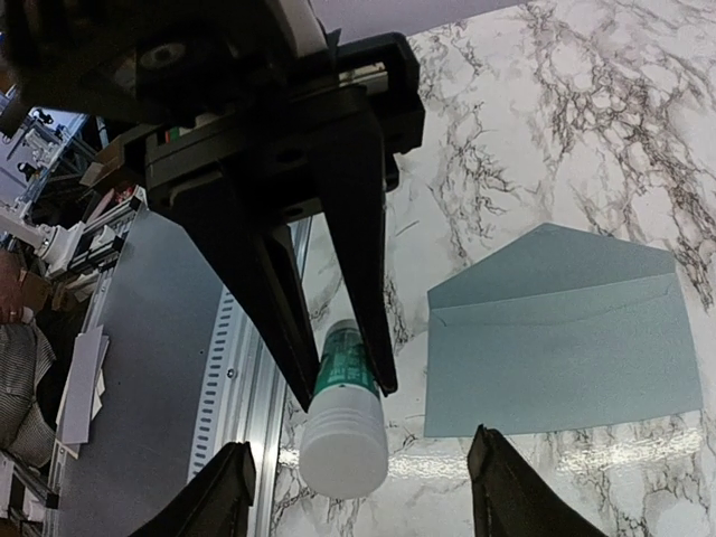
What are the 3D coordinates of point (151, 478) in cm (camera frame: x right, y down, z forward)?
(-24.9, 26.8, 39.5)

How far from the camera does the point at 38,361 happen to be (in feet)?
2.42

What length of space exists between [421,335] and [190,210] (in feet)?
0.85

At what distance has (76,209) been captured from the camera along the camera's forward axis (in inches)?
108.87

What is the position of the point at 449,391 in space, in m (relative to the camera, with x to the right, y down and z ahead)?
(0.080, 0.099, 0.290)

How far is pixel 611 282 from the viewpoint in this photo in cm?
26.2

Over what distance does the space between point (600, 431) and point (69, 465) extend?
29.87 inches

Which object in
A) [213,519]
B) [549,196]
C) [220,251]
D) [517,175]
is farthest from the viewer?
[517,175]

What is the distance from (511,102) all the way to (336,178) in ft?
1.30

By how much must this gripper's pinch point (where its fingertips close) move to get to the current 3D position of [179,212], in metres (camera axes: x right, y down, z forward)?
(-0.050, -0.067, 0.011)

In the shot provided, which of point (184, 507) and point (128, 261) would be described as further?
point (128, 261)

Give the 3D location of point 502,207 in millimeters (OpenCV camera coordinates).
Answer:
(147, -56, 345)

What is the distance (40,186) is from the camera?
234.3 centimetres

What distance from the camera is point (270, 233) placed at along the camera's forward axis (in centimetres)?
13.5

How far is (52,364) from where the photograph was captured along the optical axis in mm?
770

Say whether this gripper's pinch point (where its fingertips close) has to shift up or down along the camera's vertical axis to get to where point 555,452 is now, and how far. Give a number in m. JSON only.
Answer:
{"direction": "down", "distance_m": 0.082}

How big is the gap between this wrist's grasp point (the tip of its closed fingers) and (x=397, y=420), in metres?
0.22

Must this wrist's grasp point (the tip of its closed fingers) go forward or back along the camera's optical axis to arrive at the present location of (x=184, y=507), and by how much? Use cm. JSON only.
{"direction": "back", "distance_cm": 3.1}

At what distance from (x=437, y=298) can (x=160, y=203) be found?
0.26m

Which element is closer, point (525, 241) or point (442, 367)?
point (525, 241)

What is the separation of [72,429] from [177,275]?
0.35 m

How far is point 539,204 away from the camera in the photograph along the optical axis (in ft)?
1.07

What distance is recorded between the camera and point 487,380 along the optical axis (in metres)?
0.28

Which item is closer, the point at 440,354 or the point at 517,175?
the point at 440,354

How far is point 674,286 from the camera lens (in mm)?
231

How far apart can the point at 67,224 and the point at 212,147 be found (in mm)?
3522

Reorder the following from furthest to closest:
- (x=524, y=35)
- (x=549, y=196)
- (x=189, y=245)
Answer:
(x=189, y=245), (x=524, y=35), (x=549, y=196)
